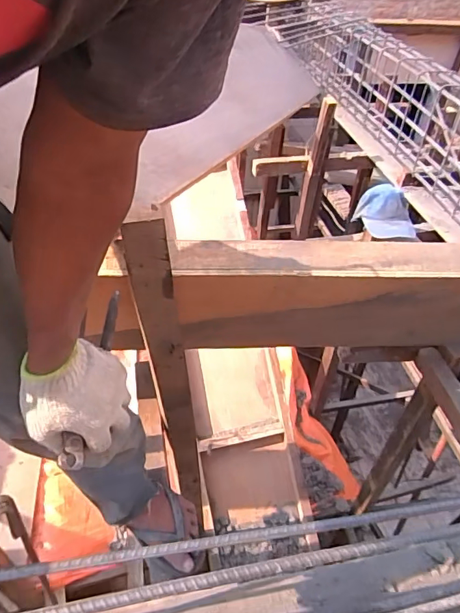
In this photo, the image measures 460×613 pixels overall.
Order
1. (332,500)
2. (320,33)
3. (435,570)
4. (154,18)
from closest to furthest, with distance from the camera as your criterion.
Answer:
(154,18) → (435,570) → (332,500) → (320,33)

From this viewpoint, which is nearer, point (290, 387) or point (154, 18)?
point (154, 18)

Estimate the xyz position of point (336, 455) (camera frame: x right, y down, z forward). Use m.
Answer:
(0.494, 0.693, 2.088)

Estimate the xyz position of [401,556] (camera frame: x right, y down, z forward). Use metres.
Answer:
(0.306, 0.444, 0.797)

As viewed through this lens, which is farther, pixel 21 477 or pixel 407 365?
pixel 407 365

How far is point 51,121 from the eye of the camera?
299mm

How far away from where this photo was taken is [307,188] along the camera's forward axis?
206.8cm

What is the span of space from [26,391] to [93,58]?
0.350 meters

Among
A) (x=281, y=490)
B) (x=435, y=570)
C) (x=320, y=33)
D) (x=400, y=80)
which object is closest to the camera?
(x=435, y=570)

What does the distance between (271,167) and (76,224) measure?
169.9 centimetres

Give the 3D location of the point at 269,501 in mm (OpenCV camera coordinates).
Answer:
(150, 744, 1716)

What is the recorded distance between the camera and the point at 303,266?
77.9 cm

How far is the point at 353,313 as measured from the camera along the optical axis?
111.4 centimetres

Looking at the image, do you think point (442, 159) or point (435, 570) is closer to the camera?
point (435, 570)

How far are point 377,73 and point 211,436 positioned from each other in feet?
6.512

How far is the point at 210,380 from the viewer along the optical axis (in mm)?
1830

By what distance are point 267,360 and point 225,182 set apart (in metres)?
0.834

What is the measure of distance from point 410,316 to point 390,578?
566 millimetres

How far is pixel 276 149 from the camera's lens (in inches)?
100.61

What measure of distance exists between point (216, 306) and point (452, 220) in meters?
1.105

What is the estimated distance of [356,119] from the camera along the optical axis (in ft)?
7.318

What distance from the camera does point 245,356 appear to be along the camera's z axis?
1.851 meters

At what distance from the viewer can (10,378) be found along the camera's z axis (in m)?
0.489
